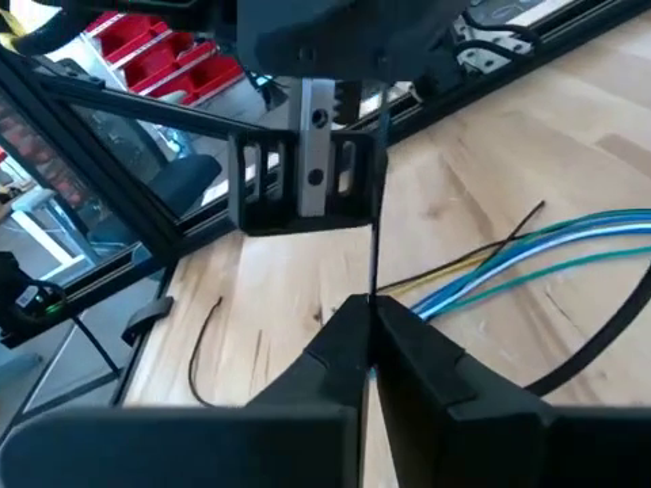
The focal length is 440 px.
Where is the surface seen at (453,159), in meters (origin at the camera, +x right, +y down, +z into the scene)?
(0.114, -0.075, 0.387)

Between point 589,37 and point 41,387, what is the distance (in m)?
2.693

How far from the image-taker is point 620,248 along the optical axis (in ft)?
0.740

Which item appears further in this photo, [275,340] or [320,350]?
[275,340]

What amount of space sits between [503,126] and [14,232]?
3.702 metres

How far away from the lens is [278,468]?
0.035 meters

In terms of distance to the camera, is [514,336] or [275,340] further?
[275,340]

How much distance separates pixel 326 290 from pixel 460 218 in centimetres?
11.2

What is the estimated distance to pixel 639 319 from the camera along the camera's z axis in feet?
0.634

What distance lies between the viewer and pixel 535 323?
21.9 cm

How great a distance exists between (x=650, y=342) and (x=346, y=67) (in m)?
0.172

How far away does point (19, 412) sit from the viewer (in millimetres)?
2167

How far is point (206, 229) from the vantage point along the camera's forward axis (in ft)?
1.665

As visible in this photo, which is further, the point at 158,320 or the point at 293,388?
the point at 158,320

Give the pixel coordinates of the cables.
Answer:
(581, 232)

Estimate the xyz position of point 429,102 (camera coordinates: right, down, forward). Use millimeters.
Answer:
(108, -147, 451)

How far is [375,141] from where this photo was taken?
0.166 m

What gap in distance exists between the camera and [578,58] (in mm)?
405
